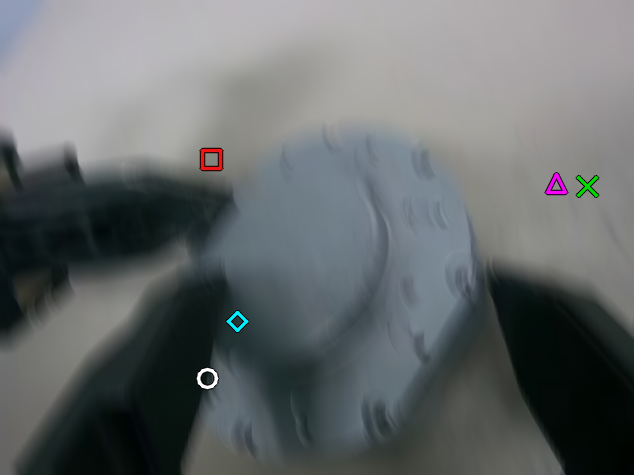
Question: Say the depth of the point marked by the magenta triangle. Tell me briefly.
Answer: I'd estimate 4 inches.

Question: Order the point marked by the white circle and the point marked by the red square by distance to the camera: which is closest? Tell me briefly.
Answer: The point marked by the white circle is closer.

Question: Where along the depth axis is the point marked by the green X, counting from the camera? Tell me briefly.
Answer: 4 inches, roughly.

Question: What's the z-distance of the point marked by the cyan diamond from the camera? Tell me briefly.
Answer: 4 inches, roughly.

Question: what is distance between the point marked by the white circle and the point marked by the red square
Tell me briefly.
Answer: It comes to 5 inches.

